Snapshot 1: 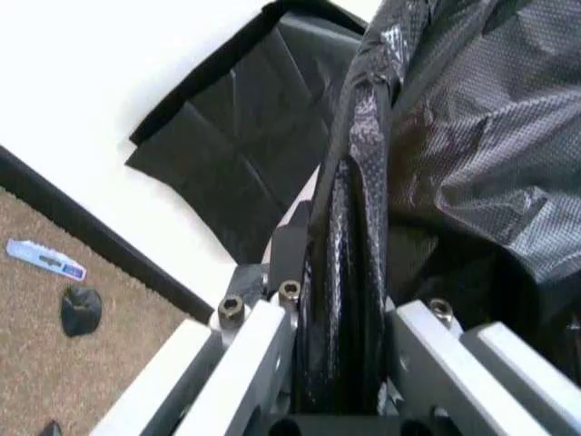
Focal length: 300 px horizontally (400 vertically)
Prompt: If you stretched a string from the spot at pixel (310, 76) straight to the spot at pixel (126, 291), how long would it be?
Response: 44.6cm

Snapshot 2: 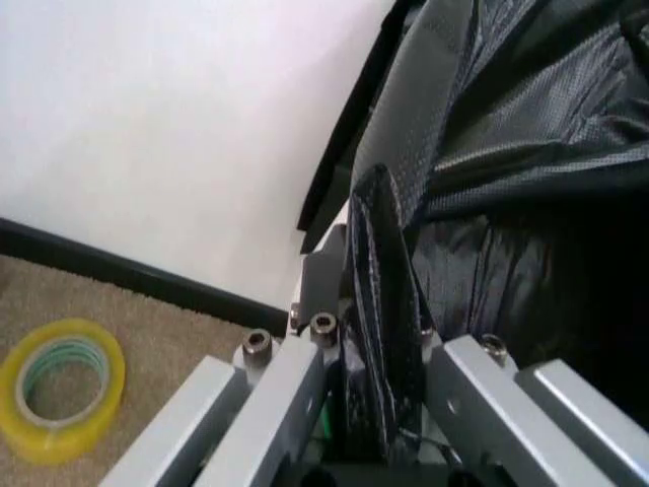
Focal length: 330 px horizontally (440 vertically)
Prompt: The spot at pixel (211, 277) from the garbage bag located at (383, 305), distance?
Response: 46.5cm

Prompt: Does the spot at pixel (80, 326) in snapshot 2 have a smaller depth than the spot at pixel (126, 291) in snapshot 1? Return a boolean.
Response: true

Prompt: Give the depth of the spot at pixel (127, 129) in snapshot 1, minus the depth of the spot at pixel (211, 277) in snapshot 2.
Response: -11.7cm

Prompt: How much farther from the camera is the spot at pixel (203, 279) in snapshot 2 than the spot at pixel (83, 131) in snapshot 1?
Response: 12.3cm

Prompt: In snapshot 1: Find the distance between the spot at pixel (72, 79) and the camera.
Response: 35.2cm

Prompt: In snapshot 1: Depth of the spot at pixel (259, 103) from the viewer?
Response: 36.1cm

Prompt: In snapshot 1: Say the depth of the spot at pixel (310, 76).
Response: 35.0cm

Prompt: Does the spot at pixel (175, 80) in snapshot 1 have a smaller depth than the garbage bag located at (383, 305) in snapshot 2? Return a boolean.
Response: false

